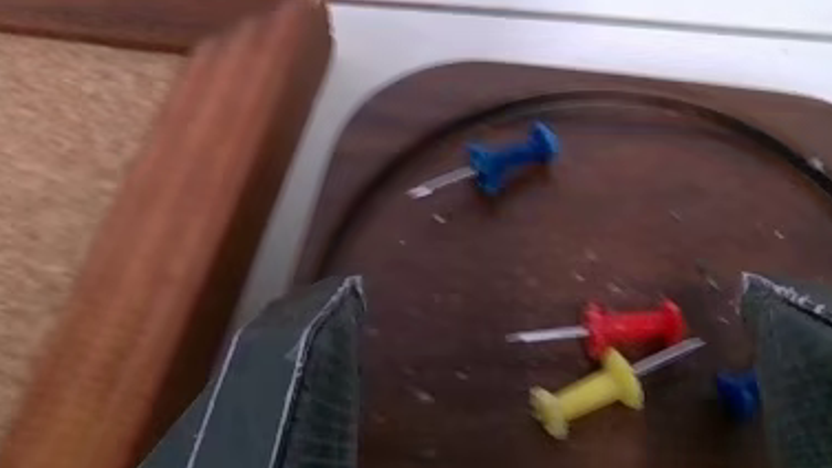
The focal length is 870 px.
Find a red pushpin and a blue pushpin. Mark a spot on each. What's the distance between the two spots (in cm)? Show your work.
Red pushpin: at (603, 330), depth: about 12.4 cm
Blue pushpin: at (491, 164), depth: about 13.9 cm
Gap across the image: about 2.9 cm
Depth gap = 13.9 - 12.4 = 1.5 cm
Total distance = sqrt(gap across the image^2 + depth gap^2) = sqrt(2.9^2 + 1.5^2) = 3.3 cm
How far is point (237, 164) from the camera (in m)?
0.137
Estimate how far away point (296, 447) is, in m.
0.069
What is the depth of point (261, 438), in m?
0.067
